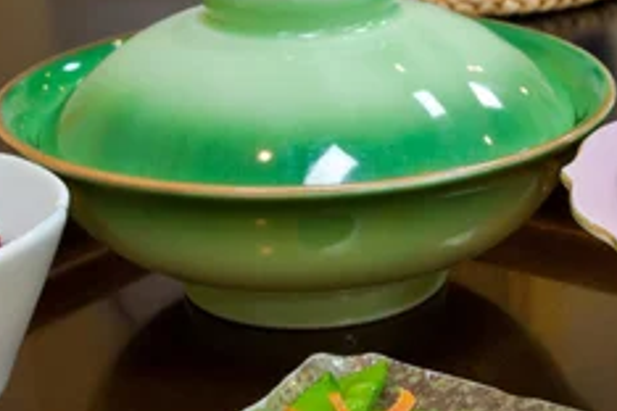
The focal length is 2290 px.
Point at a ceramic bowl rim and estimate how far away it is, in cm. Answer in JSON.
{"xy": [301, 188], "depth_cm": 55.4}
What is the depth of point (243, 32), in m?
0.580
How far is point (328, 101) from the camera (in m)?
0.567
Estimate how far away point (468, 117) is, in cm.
58.1
